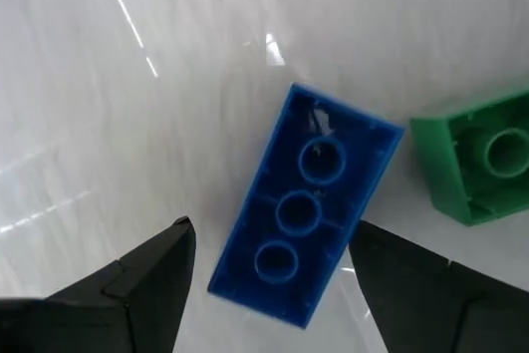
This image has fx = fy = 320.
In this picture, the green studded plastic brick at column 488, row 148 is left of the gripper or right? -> The green studded plastic brick at column 488, row 148? right.
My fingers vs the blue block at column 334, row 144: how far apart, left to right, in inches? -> Probably 0.5 in to the right.
